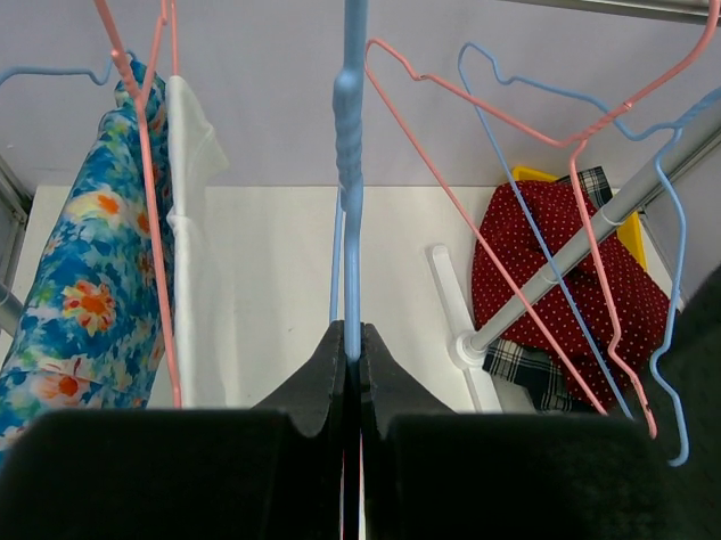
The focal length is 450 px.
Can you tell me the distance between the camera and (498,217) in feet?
2.468

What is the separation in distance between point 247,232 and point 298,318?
17.0 centimetres

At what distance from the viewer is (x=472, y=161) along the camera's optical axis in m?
0.793

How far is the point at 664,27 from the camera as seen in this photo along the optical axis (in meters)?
0.604

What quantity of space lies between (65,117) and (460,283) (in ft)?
2.047

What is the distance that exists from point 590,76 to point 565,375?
0.443 m

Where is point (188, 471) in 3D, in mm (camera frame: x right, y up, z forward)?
(-12, -14, 31)

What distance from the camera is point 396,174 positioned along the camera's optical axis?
2.607ft

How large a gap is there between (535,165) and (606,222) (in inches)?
19.59

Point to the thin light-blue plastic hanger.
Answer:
[351,135]

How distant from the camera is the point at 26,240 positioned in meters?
0.646

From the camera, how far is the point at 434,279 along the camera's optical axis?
2.398ft

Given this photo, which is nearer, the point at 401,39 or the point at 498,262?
the point at 401,39

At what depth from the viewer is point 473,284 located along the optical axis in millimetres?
730

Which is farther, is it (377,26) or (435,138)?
(435,138)

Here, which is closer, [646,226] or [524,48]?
[524,48]

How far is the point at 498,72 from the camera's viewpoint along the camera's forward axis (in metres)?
0.610

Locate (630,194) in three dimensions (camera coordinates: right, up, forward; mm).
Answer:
(212, 60, 346)
